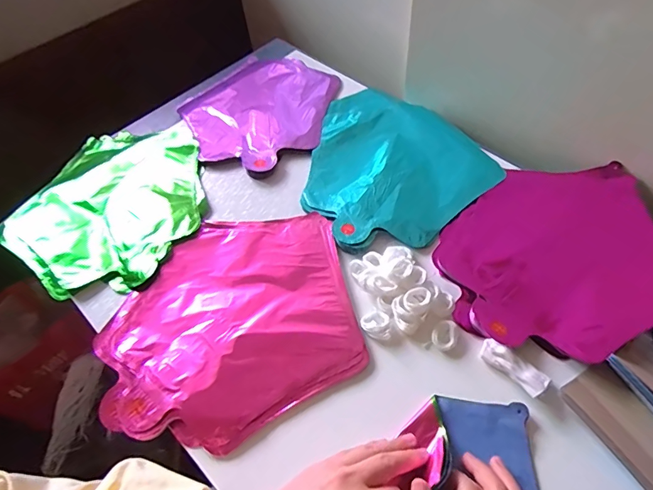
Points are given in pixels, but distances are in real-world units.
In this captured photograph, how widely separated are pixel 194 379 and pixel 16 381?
0.73m

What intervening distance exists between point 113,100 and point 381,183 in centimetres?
80.0

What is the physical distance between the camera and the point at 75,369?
913mm

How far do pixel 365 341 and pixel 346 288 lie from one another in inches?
2.38

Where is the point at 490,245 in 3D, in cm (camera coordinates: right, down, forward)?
(17.8, 0.1, 47.9)

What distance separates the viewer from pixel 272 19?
44.22 inches

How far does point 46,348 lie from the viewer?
901 mm

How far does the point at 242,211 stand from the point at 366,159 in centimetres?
17.4

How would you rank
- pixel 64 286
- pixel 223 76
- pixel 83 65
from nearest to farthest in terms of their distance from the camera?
1. pixel 64 286
2. pixel 223 76
3. pixel 83 65

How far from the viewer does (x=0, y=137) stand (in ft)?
3.10

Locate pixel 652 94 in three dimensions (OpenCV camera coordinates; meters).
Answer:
(0.442, -0.204, 0.595)

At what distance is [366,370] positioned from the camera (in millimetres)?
414

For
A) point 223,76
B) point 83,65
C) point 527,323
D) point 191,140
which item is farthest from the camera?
point 83,65

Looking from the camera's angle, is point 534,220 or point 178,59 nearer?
point 534,220

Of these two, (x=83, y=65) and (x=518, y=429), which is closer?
(x=518, y=429)

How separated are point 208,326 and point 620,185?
0.49m

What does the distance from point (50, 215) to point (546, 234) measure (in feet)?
1.95

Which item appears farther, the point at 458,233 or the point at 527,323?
the point at 458,233

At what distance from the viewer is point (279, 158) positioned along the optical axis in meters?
0.57

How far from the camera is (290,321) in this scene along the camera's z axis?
0.44 metres

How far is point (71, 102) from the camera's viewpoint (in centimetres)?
98.1

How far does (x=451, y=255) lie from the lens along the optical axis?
1.566ft

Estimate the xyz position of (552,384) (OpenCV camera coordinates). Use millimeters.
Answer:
(199, 122, 386)
